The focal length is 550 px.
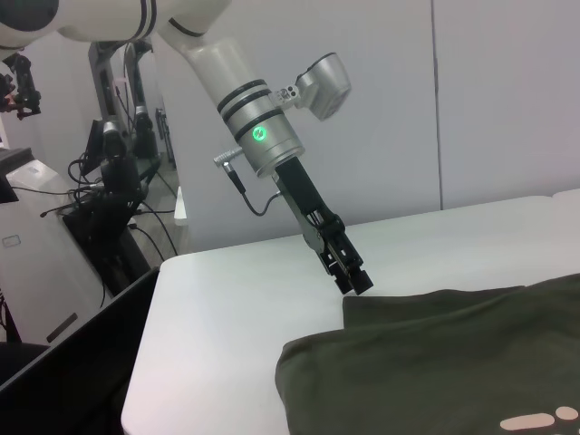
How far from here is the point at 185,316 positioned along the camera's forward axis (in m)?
0.620

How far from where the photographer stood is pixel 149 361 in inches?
21.14

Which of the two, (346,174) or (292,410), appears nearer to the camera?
(292,410)

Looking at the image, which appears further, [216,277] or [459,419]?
[216,277]

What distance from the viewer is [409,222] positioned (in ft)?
2.706

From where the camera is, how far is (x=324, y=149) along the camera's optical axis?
82.3 centimetres

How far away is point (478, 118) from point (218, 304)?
19.06 inches

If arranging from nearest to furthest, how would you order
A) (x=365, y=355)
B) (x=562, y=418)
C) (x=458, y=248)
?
(x=562, y=418)
(x=365, y=355)
(x=458, y=248)

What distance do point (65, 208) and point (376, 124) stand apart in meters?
1.120

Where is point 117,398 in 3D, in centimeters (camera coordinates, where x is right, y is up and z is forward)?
(-22.0, -22.1, 68.4)

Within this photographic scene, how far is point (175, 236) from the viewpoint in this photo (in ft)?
5.938

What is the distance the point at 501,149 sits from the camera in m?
0.853

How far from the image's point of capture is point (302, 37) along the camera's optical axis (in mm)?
767

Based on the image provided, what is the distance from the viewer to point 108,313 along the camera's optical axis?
665 mm

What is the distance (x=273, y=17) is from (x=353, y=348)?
48.4 centimetres

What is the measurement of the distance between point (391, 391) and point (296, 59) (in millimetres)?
511

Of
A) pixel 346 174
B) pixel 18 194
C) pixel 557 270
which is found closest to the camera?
pixel 557 270

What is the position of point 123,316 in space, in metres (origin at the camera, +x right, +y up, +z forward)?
(-0.215, -0.122, 0.694)

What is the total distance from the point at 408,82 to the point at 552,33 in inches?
8.77

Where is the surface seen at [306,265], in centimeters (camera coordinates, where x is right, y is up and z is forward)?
(1.5, -6.0, 71.7)

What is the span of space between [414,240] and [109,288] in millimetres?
1178

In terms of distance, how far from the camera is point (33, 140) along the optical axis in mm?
2572

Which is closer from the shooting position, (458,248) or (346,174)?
(458,248)
